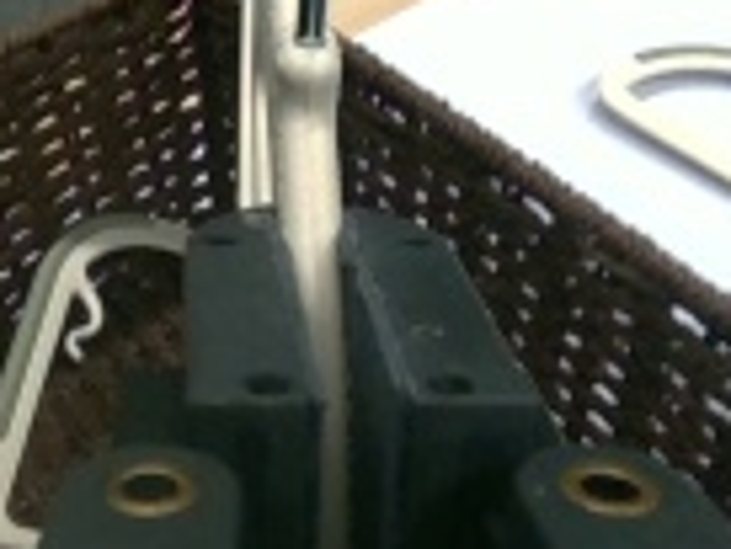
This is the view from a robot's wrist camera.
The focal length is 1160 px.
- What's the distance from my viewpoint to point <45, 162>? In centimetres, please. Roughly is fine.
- 33 centimetres
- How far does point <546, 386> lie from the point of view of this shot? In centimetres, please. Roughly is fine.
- 31 centimetres
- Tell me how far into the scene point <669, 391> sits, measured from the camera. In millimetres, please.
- 275 millimetres
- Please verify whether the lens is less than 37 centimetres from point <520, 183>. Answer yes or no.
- yes
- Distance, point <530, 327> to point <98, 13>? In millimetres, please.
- 145 millimetres
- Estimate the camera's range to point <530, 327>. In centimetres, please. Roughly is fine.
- 30 centimetres
